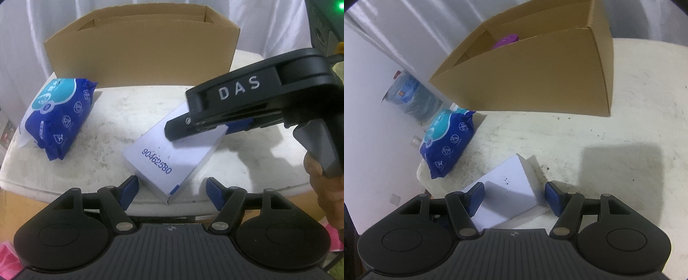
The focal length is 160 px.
Let me know how far beyond the white box located at (507, 193) the spot at pixel (500, 85) sits along the viewing direction. A rough figure will do. -> 8 cm
Determine whether the spot at pixel (441, 118) is positioned farther from the camera than the spot at pixel (572, 117). Reply YES or NO. -> YES
Determine the distance from the white box located at (507, 193) to the spot at pixel (468, 115). A rough figure will do. -> 19 cm
Estimate the camera's range to the spot at pixel (520, 98). A rough figure will do. -> 23 cm
What depth does the camera see the spot at pixel (468, 115) at? A rough figure will do. -> 28 cm
